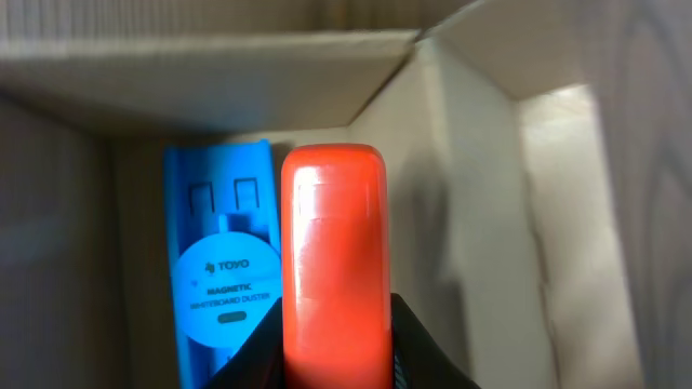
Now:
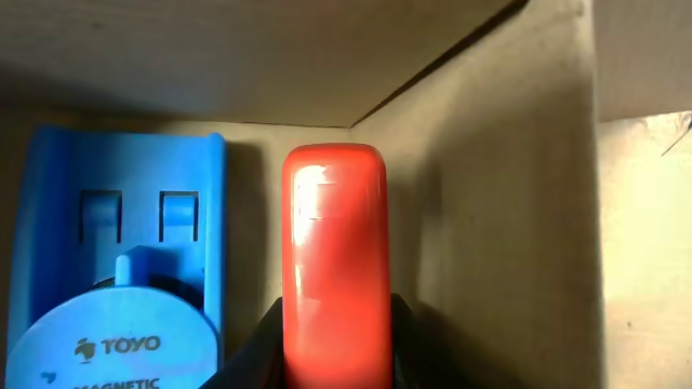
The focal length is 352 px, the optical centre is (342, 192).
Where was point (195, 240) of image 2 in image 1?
[258, 207]
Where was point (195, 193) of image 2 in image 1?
[254, 179]
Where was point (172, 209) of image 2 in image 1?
[242, 189]
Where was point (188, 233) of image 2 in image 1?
[253, 203]
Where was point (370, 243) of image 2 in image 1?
moved
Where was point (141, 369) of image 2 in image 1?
[240, 278]
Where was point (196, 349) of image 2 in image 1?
[269, 266]
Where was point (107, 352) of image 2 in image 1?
[221, 269]
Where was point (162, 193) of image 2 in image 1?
[235, 181]
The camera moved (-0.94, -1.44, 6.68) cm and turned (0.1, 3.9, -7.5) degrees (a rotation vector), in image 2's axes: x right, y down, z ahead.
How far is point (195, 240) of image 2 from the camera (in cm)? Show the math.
In image 1: (258, 207)
Lens distortion: small
Corrected for the turn = (258, 207) rotated by (-0.1, -3.9, 7.5) degrees = (231, 195)
Shift in y = 195 - 240 = -45 px
Pixels from centre = 195 - 192 = 3 px
Depth = (focal length × move down - pixels from centre × move ahead) / shift = (352 × (-1.44) - 3 × 6.68) / (-45) = (-506.88 - 20.04) / (-45) = -526.92 / (-45) = 11.7 cm
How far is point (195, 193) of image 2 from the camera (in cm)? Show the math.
In image 1: (254, 179)
Lens distortion: small
Corrected for the turn = (254, 179) rotated by (-0.1, -3.9, 7.5) degrees = (231, 166)
Shift in x = 231 - 195 = 36 px
Pixels from centre = 231 - 342 = -111 px
Depth = (focal length × move right - pixels from centre × move ahead) / shift = (352 × (-0.94) - (-111) × 6.68) / 36 = (-330.88 - (-741.48)) / 36 = 410.6 / 36 = 11.4 cm
